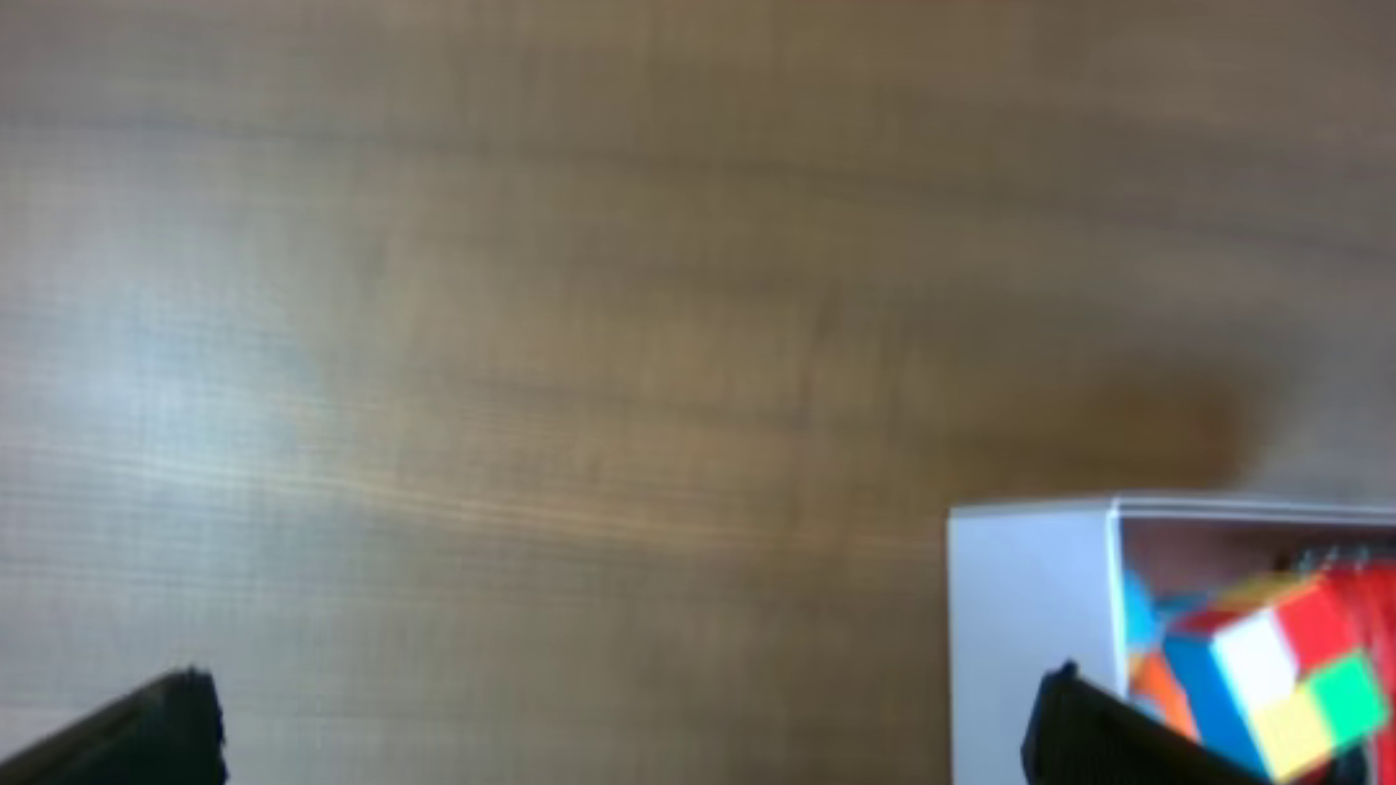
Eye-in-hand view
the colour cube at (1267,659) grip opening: 5.8 centimeters
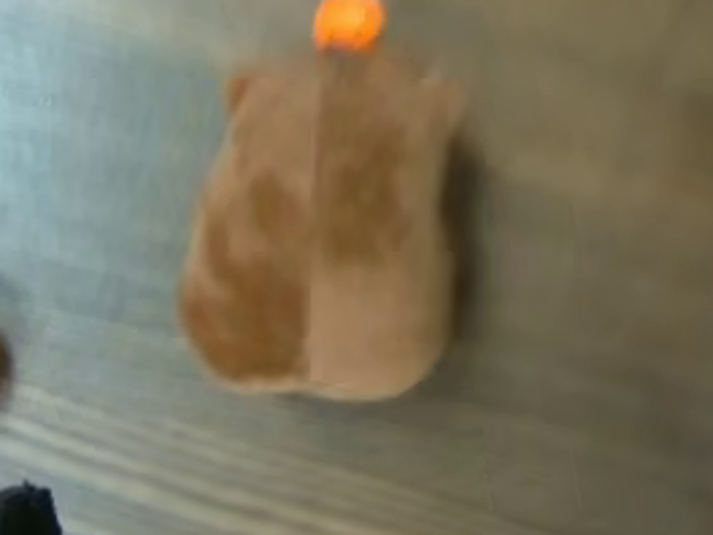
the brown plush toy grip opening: 6.8 centimeters
